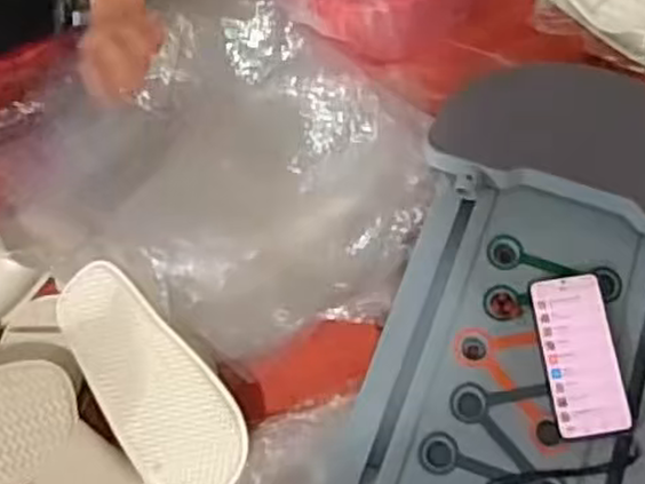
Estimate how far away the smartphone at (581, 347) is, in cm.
83.0
